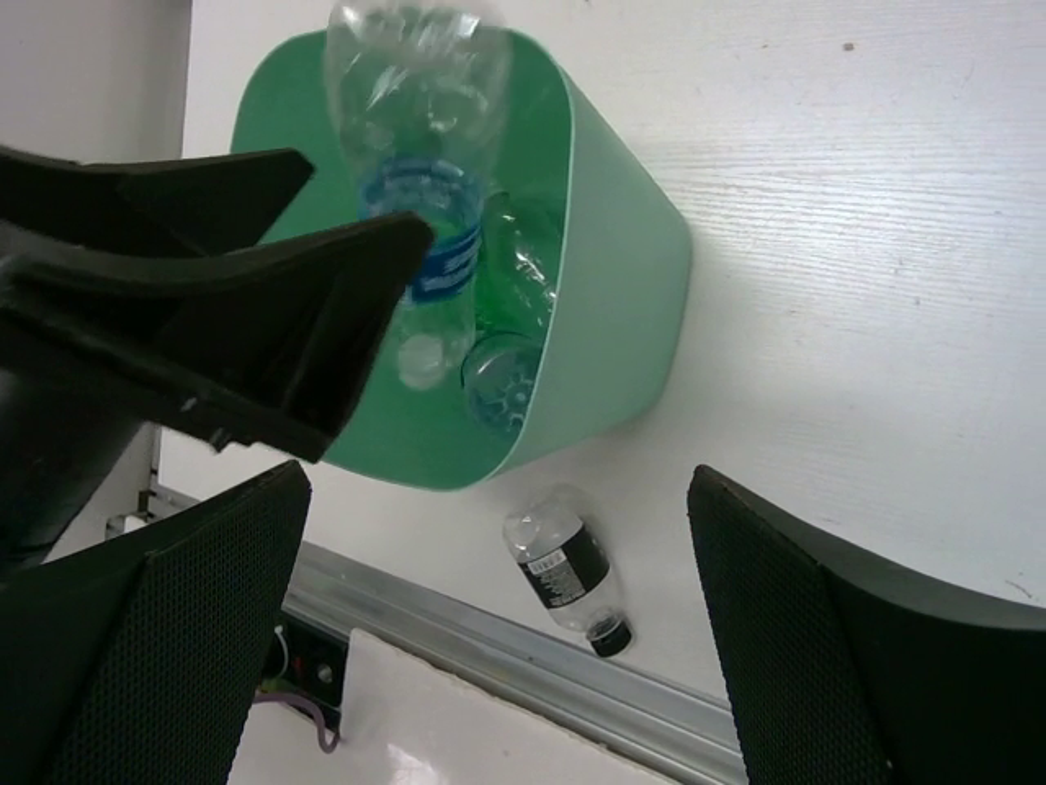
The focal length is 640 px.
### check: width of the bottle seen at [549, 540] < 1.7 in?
No

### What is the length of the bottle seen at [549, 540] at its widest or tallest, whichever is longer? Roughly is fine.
5 in

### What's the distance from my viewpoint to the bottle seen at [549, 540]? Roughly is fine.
19 in

